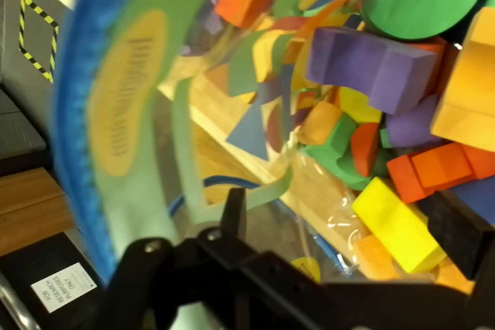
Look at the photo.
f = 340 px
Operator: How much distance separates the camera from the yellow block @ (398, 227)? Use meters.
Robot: 0.274 meters or so.
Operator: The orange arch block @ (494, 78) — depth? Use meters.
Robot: It's about 0.202 meters away.
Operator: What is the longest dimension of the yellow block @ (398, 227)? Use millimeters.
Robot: That's around 83 millimeters.
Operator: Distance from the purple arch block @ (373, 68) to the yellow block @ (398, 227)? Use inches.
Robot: Close to 5.0 inches.
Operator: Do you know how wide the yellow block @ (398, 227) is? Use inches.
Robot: The yellow block @ (398, 227): about 1.6 inches.
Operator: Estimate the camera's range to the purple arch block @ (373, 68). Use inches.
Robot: Depth: 9.1 inches.
